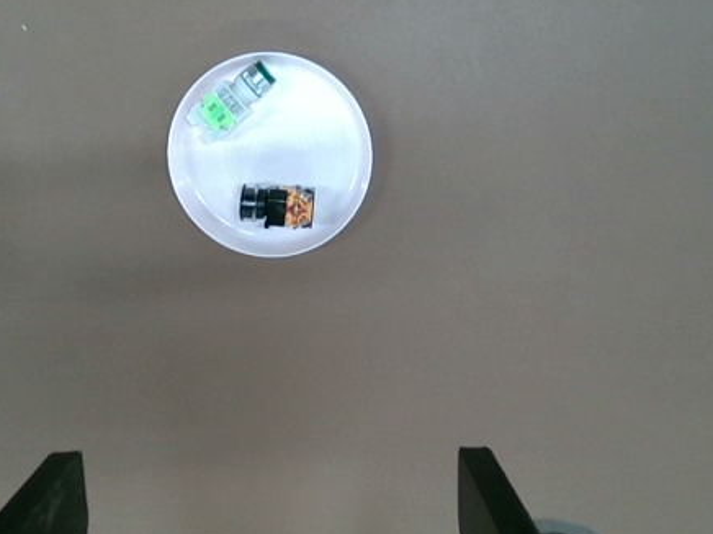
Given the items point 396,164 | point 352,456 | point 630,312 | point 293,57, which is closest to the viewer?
point 293,57

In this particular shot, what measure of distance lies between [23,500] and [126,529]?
0.65 meters

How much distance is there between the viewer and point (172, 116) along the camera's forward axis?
1.848 feet

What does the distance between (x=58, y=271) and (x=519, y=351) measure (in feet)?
1.50

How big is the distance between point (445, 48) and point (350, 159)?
0.418ft

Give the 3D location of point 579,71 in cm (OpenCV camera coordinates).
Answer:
(19.5, -17.2, 55.7)

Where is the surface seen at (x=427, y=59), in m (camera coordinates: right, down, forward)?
(0.062, -0.183, 0.552)

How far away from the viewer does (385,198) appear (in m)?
0.59

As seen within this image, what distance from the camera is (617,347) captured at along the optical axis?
0.63 meters

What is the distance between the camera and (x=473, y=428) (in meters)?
0.66

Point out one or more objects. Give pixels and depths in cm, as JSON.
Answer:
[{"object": "switch", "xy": [280, 208], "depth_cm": 56.0}]

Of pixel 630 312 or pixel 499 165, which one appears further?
pixel 630 312

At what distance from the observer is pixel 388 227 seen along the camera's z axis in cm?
59.6

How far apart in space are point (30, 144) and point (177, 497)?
0.40 meters

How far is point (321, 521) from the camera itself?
689mm

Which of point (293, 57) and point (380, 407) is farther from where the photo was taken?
point (380, 407)

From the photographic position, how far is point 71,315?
2.028 feet

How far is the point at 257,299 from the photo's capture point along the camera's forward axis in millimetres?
615
